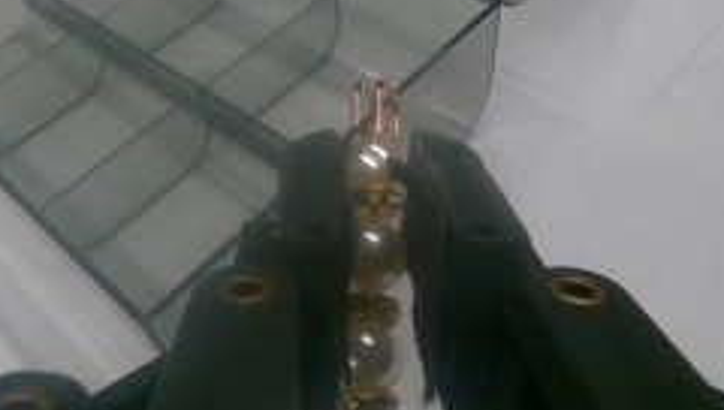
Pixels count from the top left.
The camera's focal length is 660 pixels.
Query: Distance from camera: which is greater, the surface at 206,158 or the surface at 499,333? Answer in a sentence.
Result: That would be the surface at 206,158.
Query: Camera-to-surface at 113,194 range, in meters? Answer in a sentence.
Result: It's about 0.198 m away.
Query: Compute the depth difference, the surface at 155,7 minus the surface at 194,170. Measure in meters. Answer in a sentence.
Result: It's 0.056 m deeper.
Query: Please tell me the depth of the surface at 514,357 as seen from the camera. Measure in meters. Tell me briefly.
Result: Somewhere near 0.072 m.
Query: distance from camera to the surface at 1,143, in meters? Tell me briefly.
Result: Looks like 0.213 m.
